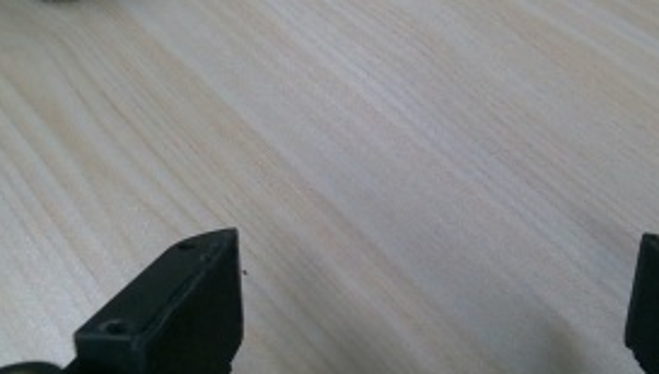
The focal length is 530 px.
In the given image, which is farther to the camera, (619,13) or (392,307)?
(619,13)

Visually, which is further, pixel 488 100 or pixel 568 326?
pixel 488 100

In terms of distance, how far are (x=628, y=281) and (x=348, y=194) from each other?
71 millimetres

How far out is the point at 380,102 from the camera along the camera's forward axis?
0.146 metres

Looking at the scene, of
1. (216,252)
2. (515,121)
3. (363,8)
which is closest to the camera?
(216,252)

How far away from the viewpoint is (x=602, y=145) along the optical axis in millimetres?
131

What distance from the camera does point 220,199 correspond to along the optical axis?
0.141m

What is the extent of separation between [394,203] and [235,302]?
55 mm

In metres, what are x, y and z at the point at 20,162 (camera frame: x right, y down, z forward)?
(-0.085, -0.006, 0.154)

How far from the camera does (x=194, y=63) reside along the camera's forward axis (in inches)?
6.29

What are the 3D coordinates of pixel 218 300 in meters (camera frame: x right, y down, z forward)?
(-0.017, 0.018, 0.085)

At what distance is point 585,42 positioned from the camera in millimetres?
143

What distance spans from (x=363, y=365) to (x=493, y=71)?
0.087m

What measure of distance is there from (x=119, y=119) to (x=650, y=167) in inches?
5.67

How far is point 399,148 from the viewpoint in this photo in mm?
139

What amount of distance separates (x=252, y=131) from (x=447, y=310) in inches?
2.80

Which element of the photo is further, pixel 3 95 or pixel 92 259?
pixel 3 95

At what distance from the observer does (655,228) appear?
0.394 feet

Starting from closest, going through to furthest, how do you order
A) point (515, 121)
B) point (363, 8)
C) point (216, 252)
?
1. point (216, 252)
2. point (515, 121)
3. point (363, 8)

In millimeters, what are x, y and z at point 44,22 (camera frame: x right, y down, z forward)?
(-87, -50, 174)

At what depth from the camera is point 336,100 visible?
0.485 feet

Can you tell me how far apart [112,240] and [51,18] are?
8.0 cm

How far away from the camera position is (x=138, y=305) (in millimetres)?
71
